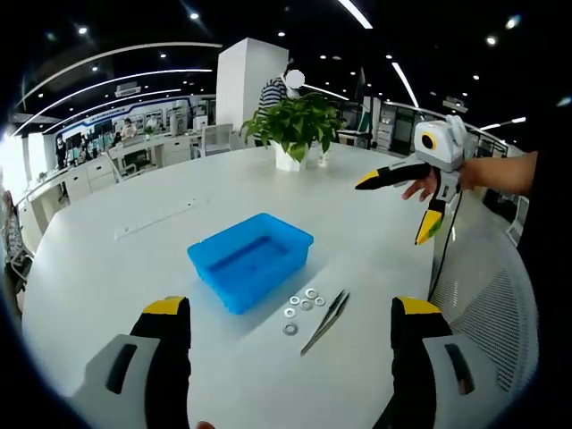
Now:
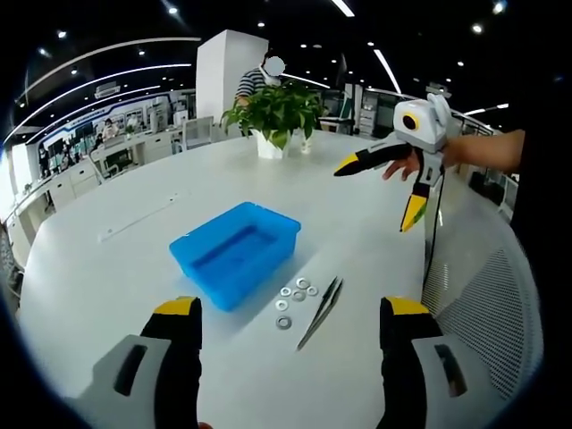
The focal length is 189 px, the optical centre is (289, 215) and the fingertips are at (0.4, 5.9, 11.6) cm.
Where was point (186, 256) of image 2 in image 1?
[202, 261]
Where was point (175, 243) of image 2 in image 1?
[193, 247]
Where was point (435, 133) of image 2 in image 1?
[452, 152]
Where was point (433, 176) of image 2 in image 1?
[448, 193]
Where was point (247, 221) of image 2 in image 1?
[262, 231]
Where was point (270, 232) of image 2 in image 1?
[284, 244]
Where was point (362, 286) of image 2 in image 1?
[369, 298]
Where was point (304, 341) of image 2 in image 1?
[308, 347]
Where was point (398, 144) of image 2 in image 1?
[417, 163]
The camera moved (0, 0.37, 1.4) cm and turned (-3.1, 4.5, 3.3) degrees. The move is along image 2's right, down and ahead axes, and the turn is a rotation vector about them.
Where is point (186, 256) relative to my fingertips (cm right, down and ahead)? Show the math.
Same point in image 1: (202, 261)
Lens distortion: too large to triangulate
Depth by eye ≈ 25.0 cm
Right of the camera ≈ -15.5 cm
Down from the camera ≈ 6.3 cm
From the fingertips = (right, down, depth) - fingertips = (-15.5, 6.3, 25.0) - (0.4, 5.9, 11.6) = (-15.9, 0.4, 13.4) cm
Would the fingertips close on that exact spot? no
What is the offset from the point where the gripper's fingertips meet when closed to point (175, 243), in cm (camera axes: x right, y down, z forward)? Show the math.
Same point in image 1: (193, 247)
Lens distortion: too large to triangulate
Depth by eye ≈ 23.2 cm
Right of the camera ≈ -16.2 cm
Down from the camera ≈ 4.1 cm
From the fingertips = (right, down, depth) - fingertips = (-16.2, 4.1, 23.2) - (0.4, 5.9, 11.6) = (-16.6, -1.8, 11.6) cm
Would the fingertips close on that exact spot? no
